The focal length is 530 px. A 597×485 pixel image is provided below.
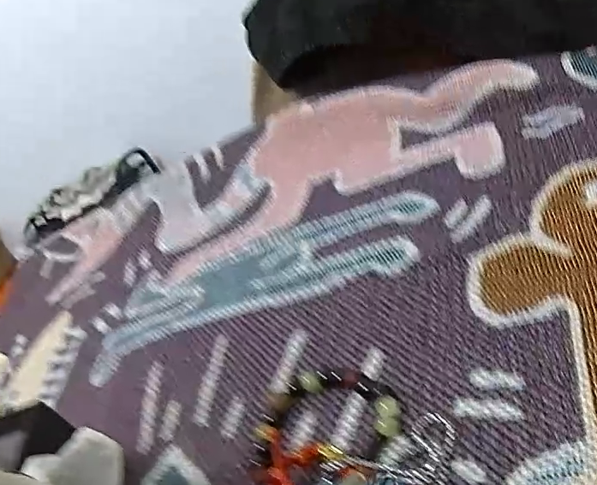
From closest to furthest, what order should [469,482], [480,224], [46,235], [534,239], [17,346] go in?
[469,482] < [534,239] < [480,224] < [17,346] < [46,235]

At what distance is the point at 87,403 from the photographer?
0.310 m

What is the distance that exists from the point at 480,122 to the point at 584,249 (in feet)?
0.483

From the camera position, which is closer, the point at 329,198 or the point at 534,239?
the point at 534,239

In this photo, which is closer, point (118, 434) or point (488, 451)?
point (488, 451)

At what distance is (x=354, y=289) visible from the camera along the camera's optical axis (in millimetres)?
256

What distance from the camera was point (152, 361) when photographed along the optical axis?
0.987 ft

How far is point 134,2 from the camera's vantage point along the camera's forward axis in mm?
1594

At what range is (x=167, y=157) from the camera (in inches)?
77.96

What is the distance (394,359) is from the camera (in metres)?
0.208

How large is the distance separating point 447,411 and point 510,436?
0.027 meters

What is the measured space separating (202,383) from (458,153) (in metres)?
0.198

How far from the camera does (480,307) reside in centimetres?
20.8

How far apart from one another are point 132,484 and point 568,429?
202 millimetres

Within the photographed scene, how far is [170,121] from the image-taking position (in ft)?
6.152

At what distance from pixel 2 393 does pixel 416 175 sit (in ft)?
1.244

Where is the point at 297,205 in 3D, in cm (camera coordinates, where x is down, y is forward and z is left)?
(-2.4, 35.1, 0.1)

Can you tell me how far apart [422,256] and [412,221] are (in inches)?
1.24

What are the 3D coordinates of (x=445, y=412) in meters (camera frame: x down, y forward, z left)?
(0.061, 0.177, -0.053)

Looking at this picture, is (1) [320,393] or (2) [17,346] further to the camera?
(2) [17,346]

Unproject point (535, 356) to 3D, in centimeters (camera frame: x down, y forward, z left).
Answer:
(4.0, 17.6, -8.7)

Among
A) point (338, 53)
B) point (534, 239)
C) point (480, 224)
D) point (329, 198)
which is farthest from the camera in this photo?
point (338, 53)

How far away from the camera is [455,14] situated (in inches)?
19.89
